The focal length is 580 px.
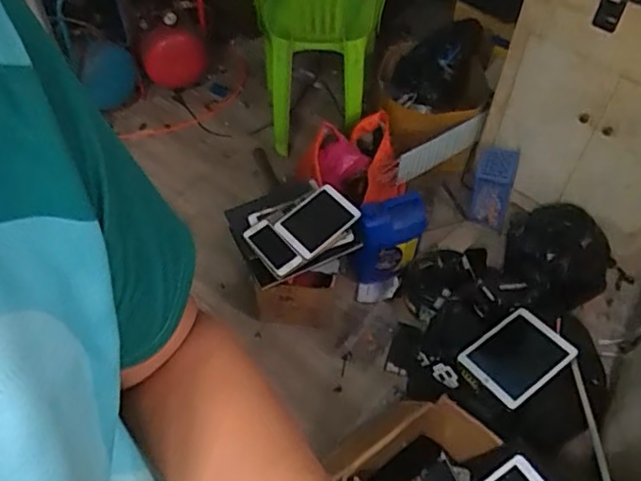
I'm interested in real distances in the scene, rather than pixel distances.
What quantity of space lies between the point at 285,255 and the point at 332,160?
15.46 inches

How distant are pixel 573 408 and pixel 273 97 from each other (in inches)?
51.37

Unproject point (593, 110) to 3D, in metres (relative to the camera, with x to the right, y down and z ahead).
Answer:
(0.680, -0.325, 1.471)

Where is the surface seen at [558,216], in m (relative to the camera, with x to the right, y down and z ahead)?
(0.649, -0.068, 1.620)

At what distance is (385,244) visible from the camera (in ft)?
5.02

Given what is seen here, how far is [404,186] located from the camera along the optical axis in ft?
5.63

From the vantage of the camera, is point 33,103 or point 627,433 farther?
point 627,433

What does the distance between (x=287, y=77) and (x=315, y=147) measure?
1.088ft

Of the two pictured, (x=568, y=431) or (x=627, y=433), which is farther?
(x=568, y=431)

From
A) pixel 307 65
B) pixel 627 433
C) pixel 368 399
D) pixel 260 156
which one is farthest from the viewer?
pixel 307 65

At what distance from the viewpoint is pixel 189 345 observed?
15.59 inches

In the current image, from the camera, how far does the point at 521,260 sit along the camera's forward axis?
4.929ft

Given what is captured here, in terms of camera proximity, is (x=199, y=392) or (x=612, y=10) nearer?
(x=199, y=392)

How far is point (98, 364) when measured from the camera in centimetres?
25.3

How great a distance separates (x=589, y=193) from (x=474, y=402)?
69.6cm

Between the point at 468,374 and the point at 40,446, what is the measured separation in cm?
125.0

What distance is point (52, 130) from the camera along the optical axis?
0.21 metres

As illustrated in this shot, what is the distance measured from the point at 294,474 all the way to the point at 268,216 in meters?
1.15

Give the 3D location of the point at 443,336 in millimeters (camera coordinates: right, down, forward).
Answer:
(303, 235, 1468)

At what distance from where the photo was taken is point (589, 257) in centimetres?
149.1

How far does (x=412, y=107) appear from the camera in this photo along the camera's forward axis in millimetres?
1744

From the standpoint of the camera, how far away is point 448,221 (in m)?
1.79

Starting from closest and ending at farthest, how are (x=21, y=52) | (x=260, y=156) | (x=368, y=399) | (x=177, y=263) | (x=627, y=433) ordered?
(x=21, y=52), (x=177, y=263), (x=627, y=433), (x=368, y=399), (x=260, y=156)
